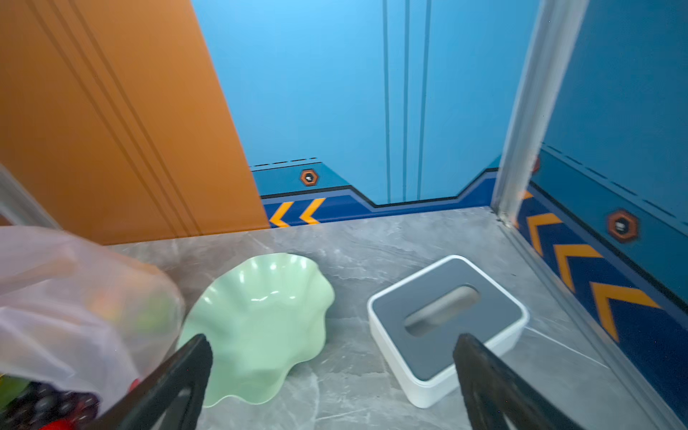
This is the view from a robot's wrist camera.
the green dish located at x=259, y=311 lateral offset from jaws (inches; positive means right) ... -5
the bag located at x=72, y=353 left or right of hand ... left
Image up/down needed from the gripper axis for the bag ... down
end effector approach distance the green dish located at x=259, y=311 (inches) ... 10
the bag observed depth (inches) ... 8
